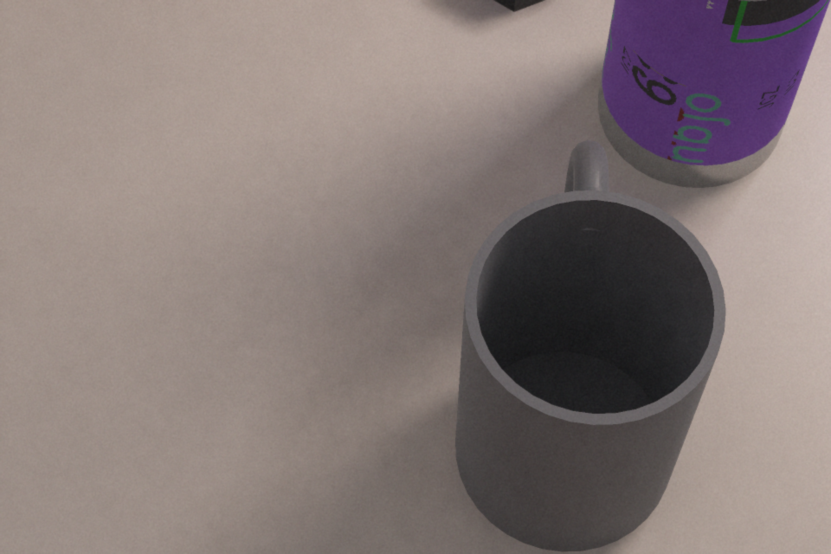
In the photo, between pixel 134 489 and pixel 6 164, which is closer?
pixel 134 489

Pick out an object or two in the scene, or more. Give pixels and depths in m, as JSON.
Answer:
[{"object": "mug", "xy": [585, 344], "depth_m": 0.551}]

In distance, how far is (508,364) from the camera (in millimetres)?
555

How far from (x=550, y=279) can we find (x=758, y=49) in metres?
0.092

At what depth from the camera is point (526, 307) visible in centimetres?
52.2

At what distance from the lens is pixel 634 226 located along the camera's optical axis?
0.477 meters

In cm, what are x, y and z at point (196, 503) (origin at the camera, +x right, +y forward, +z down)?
(-6.7, 53.9, 7.0)

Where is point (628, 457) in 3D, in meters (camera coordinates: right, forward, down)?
(0.057, 0.465, 0.048)

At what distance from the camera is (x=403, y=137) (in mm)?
599

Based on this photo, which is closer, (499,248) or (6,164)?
(499,248)

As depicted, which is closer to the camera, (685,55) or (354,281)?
(685,55)

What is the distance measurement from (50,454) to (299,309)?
9.1 centimetres

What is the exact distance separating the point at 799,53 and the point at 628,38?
5.2 cm

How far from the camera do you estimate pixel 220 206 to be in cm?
58.6

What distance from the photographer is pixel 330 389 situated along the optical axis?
1.825ft

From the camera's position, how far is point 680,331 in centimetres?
49.8

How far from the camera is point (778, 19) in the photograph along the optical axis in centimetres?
50.5

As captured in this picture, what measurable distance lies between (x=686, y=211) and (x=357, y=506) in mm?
151
